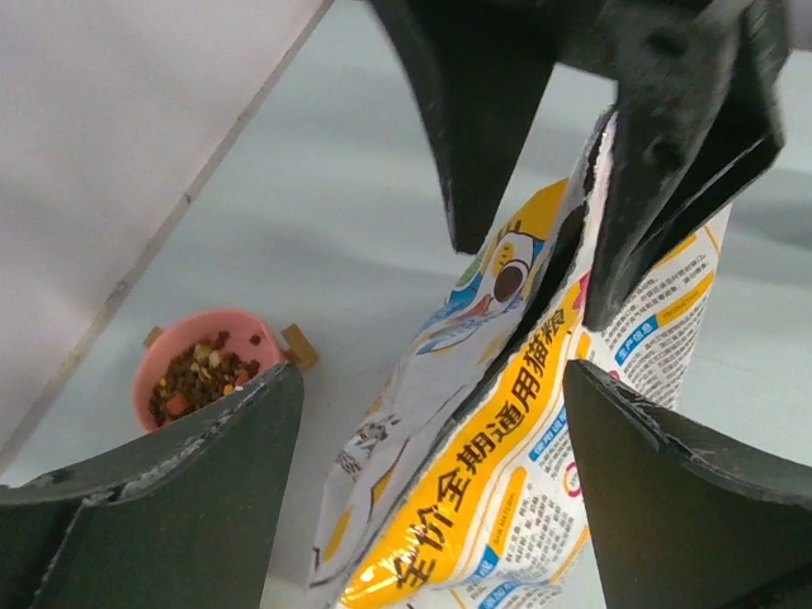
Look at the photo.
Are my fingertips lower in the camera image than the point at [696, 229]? yes
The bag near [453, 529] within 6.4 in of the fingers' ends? yes
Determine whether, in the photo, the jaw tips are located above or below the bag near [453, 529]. above
